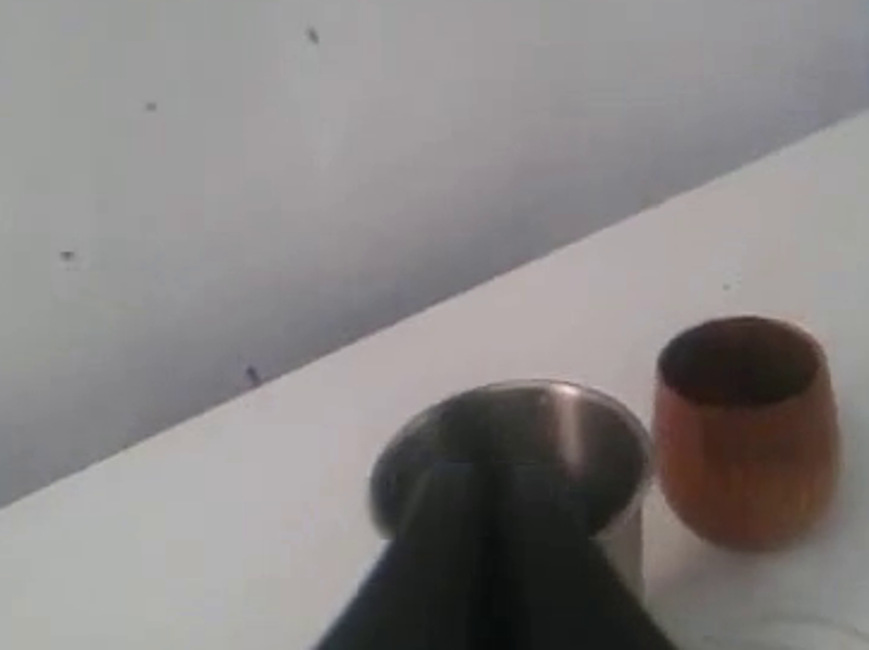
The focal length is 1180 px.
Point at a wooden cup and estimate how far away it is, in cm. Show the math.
Position in the image: (747, 440)
Opposite edges: (736, 317), (755, 549)
Span in the image = sqrt((755 - 736)^2 + (549 - 317)^2) = 233 px
Physical span ≈ 9.5 cm
Depth = focal length * physical span / span in the image = 1180 * 9.5 / 233 = 48.1 cm
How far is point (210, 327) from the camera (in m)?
0.683
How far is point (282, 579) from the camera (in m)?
0.543
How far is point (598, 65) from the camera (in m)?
0.766
